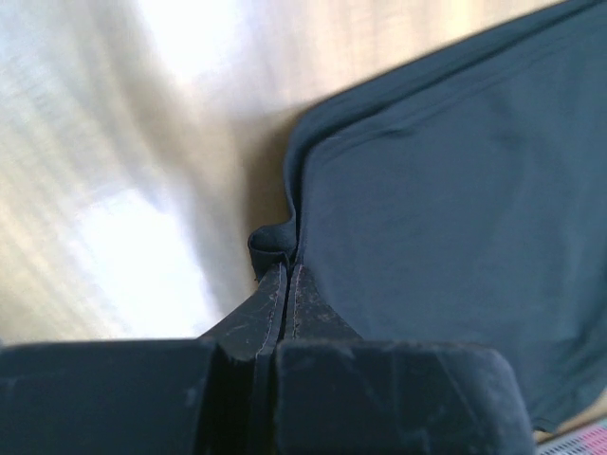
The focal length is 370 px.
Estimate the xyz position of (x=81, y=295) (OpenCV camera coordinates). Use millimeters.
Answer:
(-118, 33, 193)

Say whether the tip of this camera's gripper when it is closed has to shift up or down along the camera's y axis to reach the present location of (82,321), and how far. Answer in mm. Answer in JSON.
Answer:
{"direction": "down", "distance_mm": 32}

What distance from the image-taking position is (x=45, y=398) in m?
0.031

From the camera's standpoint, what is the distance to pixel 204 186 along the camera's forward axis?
0.191m

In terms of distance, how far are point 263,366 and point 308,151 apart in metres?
0.159

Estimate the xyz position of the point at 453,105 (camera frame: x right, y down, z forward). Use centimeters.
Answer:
(9.1, -7.8, 22.7)

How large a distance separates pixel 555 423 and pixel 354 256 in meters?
0.488

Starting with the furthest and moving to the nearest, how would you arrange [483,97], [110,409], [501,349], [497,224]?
[501,349]
[497,224]
[483,97]
[110,409]

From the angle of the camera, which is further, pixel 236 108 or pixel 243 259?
pixel 243 259

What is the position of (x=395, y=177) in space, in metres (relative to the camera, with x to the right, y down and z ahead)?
(0.056, -0.035, 0.235)

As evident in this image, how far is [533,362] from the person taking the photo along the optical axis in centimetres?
41.9

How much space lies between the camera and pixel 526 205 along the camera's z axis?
0.298 metres

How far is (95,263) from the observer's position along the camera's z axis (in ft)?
0.616

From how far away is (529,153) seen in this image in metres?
0.272

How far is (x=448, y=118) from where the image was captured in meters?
0.230

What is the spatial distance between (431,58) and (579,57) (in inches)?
4.94

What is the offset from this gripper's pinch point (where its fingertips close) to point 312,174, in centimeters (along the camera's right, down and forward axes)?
(0.9, -4.8, 5.8)

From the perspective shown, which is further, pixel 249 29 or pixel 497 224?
pixel 497 224

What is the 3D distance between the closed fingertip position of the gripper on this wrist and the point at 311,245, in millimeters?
82

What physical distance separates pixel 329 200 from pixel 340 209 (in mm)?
11

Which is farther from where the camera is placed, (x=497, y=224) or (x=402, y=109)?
(x=497, y=224)

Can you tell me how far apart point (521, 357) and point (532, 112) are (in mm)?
278

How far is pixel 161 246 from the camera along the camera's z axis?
0.646 ft

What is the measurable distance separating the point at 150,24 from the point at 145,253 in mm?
108

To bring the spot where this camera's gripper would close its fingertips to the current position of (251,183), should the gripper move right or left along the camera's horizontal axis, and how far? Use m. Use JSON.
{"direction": "left", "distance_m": 0.023}

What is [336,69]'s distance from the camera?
7.45 inches

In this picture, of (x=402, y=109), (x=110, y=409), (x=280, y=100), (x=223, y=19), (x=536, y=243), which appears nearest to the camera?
(x=110, y=409)
